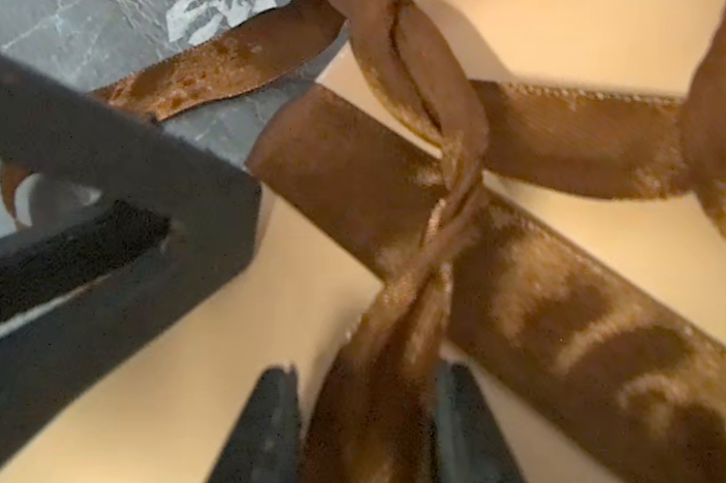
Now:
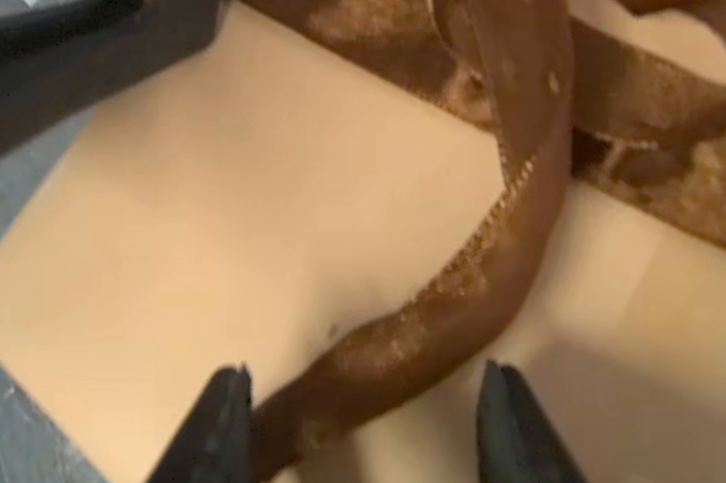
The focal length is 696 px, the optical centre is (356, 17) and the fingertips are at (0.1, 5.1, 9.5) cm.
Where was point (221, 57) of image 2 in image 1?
[261, 274]
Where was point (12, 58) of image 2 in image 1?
[16, 311]
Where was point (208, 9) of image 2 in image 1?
[246, 223]
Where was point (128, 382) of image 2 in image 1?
out of view
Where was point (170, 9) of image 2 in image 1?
[201, 235]
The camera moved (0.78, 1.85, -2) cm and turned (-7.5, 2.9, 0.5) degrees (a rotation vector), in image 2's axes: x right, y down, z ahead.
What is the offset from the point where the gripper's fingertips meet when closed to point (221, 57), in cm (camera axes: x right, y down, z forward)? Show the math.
In image 1: (261, 274)
Lens distortion: small, but non-square pixels can throw off triangulation
Estimated depth: about 13.2 cm
Right of the camera = (x - centre x) * depth / focal length = (221 - 356) * 13.2 / 696 = -2.6 cm
Down from the camera = (y - centre y) * depth / focal length = (57 - 17) * 13.2 / 696 = 0.8 cm
From the fingertips = (right, down, depth) - fingertips = (-2.6, 0.8, 13.2) - (0.1, 5.1, 9.5) = (-2.7, -4.3, 3.7) cm
Would closing now pinch that exact spot? no
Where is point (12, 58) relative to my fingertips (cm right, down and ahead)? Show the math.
In image 1: (16, 311)
Lens distortion: small
Without the rotation = (16, 311) rotated by (7.5, -2.9, -0.5) degrees = (-10, 218)
Shift in y = 218 - 58 = 160 px
Pixels from centre = 218 - 17 = 201 px
Depth = (focal length * move down - pixels from centre * move ahead) / shift = (696 * 1.85 - 201 * (-2)) / 160 = (1287.6 - (-402)) / 160 = 1689.6 / 160 = 10.6 cm
Right of the camera = (x - centre x) * depth / focal length = (12 - 356) * 10.6 / 696 = -5.2 cm
Down from the camera = (y - centre y) * depth / focal length = (58 - 17) * 10.6 / 696 = 0.6 cm
From the fingertips = (right, down, depth) - fingertips = (-5.2, 0.6, 10.6) - (0.1, 5.1, 9.5) = (-5.3, -4.5, 1.1) cm
Would closing now pinch that exact spot? no
